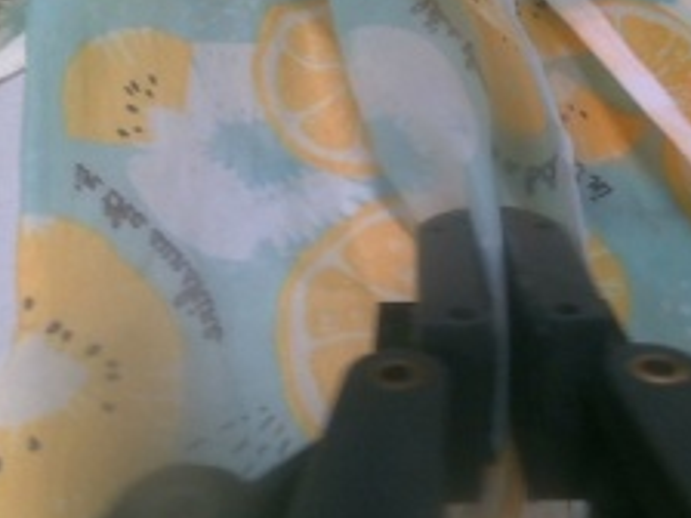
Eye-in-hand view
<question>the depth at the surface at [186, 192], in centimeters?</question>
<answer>Approximately 10.3 centimeters.</answer>
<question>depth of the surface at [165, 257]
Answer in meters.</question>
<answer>Approximately 0.099 meters.</answer>
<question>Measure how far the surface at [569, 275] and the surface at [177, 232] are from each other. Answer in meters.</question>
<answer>Approximately 0.056 meters.</answer>
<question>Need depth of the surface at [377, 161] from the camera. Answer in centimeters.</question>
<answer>Approximately 11.4 centimeters.</answer>
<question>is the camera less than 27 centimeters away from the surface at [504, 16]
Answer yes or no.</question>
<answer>Yes.</answer>
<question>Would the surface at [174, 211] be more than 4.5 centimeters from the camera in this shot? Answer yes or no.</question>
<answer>Yes.</answer>
